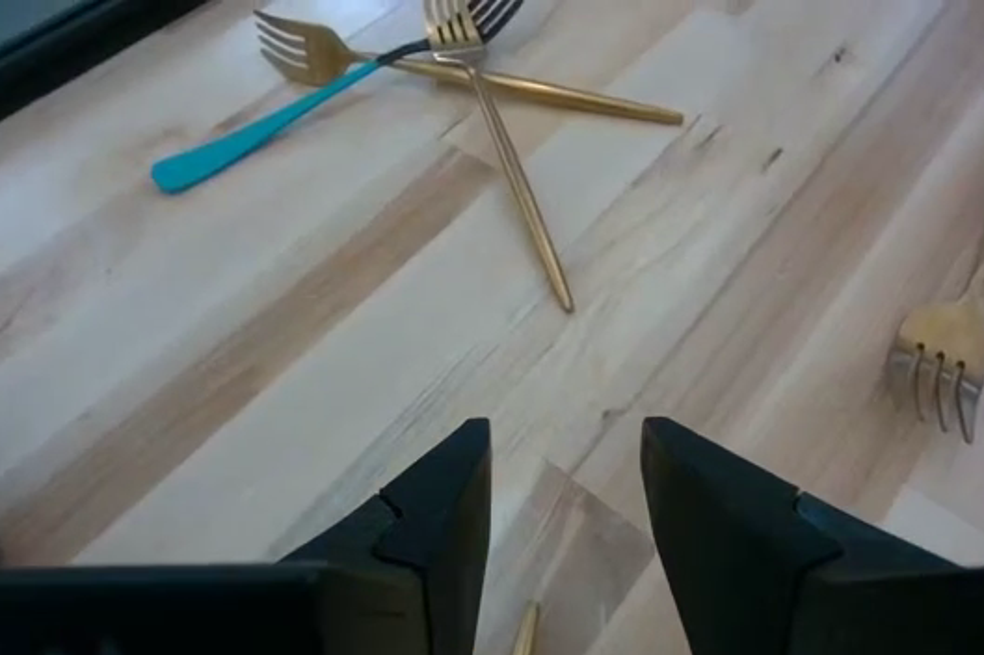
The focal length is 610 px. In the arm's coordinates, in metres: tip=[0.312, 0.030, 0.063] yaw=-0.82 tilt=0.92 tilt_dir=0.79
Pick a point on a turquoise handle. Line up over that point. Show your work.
Turquoise handle: at (181, 170)
Where the gripper would land: (562, 547)
Gap right in the picture: about -0.161 m
Gap up in the picture: about 0.164 m
Picture right, in the arm's axes = (cos(yaw), sin(yaw)) = (cos(-0.82), sin(-0.82)) = (0.682, -0.731)
Picture up, in the arm's axes = (-sin(yaw), cos(yaw)) = (0.731, 0.682)
Move = gap right * picture right + gap up * picture up = -0.161 * (0.682, -0.731) + 0.164 * (0.731, 0.682) = (0.010, 0.230) m
Goal = tip + move = (0.312, 0.030) + (0.010, 0.230) = (0.322, 0.260) m
Length of the move = sqrt(0.010^2 + 0.230^2) = 0.230 m
Lined up already (within 0.02 m)? 0.230 >= 0.02, so no
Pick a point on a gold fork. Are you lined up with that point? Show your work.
Gold fork: at (945, 343)
Where the gripper would land: (562, 547)
Gap right in the picture: about 0.127 m
Gap up in the picture: about 0.061 m
Picture right, in the arm's axes = (cos(yaw), sin(yaw)) = (cos(-0.82), sin(-0.82)) = (0.682, -0.731)
Picture up, in the arm's axes = (-sin(yaw), cos(yaw)) = (0.731, 0.682)
Move = gap right * picture right + gap up * picture up = 0.127 * (0.682, -0.731) + 0.061 * (0.731, 0.682) = (0.131, -0.051) m
Goal = tip + move = (0.312, 0.030) + (0.131, -0.051) = (0.443, -0.021) m
Length of the move = sqrt(0.131^2 + (-0.051)^2) = 0.141 m
Lined up (within 0.02 m)? 0.141 >= 0.02, so no
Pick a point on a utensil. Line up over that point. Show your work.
Utensil: at (309, 54)
Where the gripper would land: (562, 547)
Gap right in the picture: about -0.110 m
Gap up in the picture: about 0.226 m
Picture right, in the arm's axes = (cos(yaw), sin(yaw)) = (cos(-0.82), sin(-0.82)) = (0.682, -0.731)
Picture up, in the arm's axes = (-sin(yaw), cos(yaw)) = (0.731, 0.682)
Move = gap right * picture right + gap up * picture up = -0.110 * (0.682, -0.731) + 0.226 * (0.731, 0.682) = (0.090, 0.235) m
Goal = tip + move = (0.312, 0.030) + (0.090, 0.235) = (0.402, 0.265) m
Length of the move = sqrt(0.090^2 + 0.235^2) = 0.252 m
Lined up already (within 0.02 m)? 0.252 >= 0.02, so no
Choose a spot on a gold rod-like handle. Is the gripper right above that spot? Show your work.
Gold rod-like handle: at (499, 133)
Where the gripper would land: (562, 547)
Gap right in the picture: about -0.019 m
Gap up in the picture: about 0.171 m
Picture right, in the arm's axes = (cos(yaw), sin(yaw)) = (cos(-0.82), sin(-0.82)) = (0.682, -0.731)
Picture up, in the arm's axes = (-sin(yaw), cos(yaw)) = (0.731, 0.682)
Move = gap right * picture right + gap up * picture up = -0.019 * (0.682, -0.731) + 0.171 * (0.731, 0.682) = (0.112, 0.131) m
Goal = tip + move = (0.312, 0.030) + (0.112, 0.131) = (0.424, 0.161) m
Length of the move = sqrt(0.112^2 + 0.131^2) = 0.172 m
Lined up (within 0.02 m)? 0.172 >= 0.02, so no
